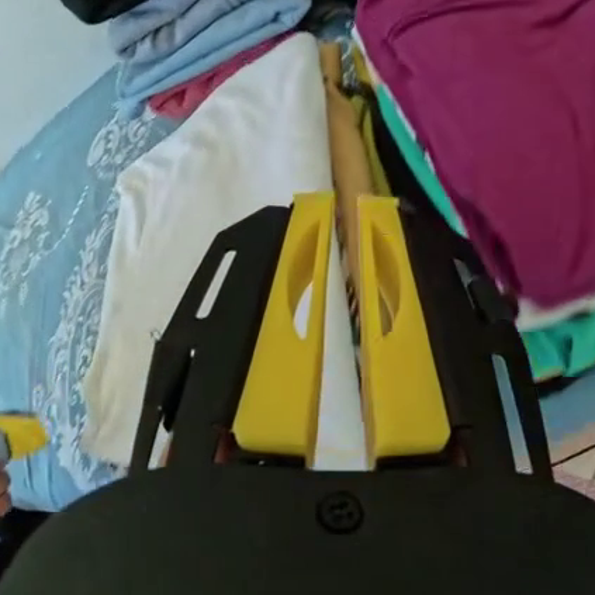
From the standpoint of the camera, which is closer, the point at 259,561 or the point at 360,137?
the point at 259,561

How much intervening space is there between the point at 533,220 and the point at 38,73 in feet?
4.335

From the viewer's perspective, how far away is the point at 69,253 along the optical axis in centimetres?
83.3

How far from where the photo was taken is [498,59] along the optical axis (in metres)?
0.300

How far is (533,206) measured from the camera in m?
0.255

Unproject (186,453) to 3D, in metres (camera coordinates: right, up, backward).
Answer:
(-0.019, -0.027, -0.065)

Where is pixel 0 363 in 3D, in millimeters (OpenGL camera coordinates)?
(-759, -205, -867)

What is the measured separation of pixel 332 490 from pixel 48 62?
52.35 inches

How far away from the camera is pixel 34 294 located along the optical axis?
870 millimetres

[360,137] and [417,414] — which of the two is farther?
[360,137]

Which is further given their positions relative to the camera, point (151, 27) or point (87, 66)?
point (87, 66)

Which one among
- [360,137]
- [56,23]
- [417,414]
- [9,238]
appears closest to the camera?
[417,414]

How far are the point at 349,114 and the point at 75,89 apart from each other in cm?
101.2

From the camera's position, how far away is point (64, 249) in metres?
0.851

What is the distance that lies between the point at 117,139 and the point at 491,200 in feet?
3.013

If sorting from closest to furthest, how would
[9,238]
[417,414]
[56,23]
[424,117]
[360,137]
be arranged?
1. [417,414]
2. [424,117]
3. [360,137]
4. [56,23]
5. [9,238]

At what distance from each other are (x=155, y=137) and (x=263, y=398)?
868mm

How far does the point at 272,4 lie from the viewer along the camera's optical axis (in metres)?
0.538

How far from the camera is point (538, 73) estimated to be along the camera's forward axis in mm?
281

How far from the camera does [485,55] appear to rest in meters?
0.306

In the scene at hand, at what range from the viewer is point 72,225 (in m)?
0.865

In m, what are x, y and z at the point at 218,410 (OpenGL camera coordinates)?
(-0.014, -0.020, -0.070)

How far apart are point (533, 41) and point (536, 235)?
22.5cm
